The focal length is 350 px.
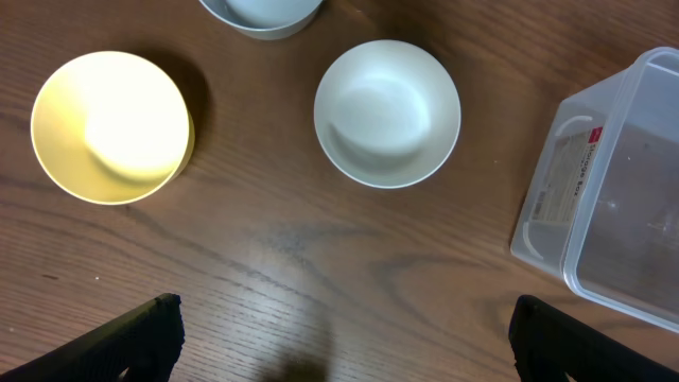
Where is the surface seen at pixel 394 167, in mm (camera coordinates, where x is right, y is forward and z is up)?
(48, 317, 24)

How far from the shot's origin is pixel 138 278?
1.018 feet

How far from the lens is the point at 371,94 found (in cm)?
32.0

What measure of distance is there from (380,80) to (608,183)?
0.245 m

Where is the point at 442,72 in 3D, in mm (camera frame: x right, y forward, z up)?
(82, 279, 98)

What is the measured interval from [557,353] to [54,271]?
0.385 m

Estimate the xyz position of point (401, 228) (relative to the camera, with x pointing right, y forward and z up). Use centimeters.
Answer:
(5.6, 32.4, -3.4)

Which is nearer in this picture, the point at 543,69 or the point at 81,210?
the point at 81,210

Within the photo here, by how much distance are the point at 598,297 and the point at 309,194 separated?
233mm

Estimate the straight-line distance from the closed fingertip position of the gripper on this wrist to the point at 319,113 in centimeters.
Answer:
22.5

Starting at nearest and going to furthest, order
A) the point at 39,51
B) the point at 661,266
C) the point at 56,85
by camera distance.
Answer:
the point at 56,85
the point at 39,51
the point at 661,266

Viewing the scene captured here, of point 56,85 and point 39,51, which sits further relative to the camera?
point 39,51

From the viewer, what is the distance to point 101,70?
0.909 ft

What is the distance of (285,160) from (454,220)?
0.168 metres

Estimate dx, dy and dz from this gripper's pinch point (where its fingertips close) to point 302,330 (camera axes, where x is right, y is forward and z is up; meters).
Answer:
(-0.035, 0.223, -0.094)

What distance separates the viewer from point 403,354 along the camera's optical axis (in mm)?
323

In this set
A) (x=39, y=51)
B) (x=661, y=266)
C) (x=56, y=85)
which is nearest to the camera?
(x=56, y=85)

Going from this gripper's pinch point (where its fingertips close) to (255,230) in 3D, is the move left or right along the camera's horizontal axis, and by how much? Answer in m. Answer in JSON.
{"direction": "left", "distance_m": 0.078}

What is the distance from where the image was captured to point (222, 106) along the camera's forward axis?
0.315 meters

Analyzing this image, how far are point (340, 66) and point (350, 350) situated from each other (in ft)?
0.836

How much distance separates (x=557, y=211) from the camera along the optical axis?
0.893ft

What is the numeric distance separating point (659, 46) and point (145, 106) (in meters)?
0.496

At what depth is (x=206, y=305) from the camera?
0.314m

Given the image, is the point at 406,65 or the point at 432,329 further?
the point at 432,329

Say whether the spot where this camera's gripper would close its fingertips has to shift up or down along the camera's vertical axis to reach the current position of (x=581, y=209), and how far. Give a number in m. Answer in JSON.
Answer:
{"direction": "up", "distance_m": 0.022}

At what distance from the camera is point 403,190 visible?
32.4 centimetres

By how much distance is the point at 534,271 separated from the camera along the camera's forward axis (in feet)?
1.085
